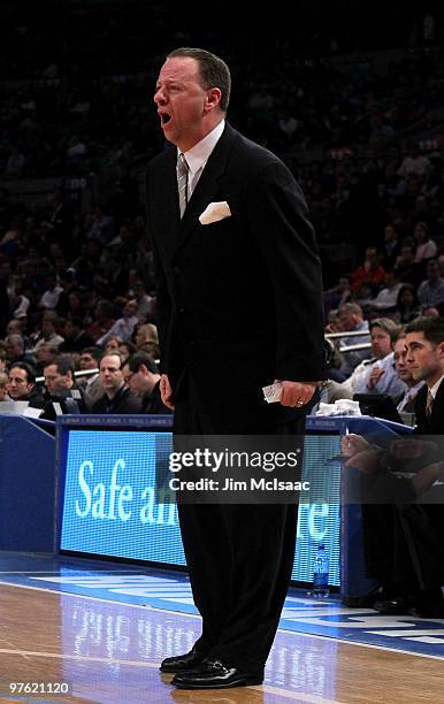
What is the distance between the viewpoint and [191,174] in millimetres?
4289

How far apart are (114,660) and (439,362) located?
2.77 metres

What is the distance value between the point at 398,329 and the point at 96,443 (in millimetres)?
2633

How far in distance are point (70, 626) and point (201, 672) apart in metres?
1.52

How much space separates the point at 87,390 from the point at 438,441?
5121mm

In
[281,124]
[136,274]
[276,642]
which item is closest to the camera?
[276,642]

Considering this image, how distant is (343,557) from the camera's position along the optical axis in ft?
22.5

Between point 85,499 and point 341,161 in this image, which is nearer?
point 85,499

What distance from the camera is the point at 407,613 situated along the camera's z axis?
6492 millimetres

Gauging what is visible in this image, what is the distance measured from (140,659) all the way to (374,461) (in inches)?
99.5

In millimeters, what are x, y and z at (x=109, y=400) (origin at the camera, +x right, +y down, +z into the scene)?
(-862, 376, 10297)

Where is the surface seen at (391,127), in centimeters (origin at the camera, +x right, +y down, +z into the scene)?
(251, -333, 1984)

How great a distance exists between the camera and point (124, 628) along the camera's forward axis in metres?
5.38

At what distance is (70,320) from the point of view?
16.5 metres

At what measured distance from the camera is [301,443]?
4203 millimetres

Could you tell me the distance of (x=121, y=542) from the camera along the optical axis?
27.3 ft

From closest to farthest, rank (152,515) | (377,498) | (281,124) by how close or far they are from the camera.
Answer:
(377,498) → (152,515) → (281,124)

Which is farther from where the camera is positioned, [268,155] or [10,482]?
[10,482]

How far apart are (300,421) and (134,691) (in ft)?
3.20

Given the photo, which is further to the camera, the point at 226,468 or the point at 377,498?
the point at 377,498

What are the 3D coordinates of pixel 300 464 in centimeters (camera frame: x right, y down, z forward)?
(25, 35, 421)

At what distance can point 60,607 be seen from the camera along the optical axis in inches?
239

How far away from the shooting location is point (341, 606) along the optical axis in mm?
6641
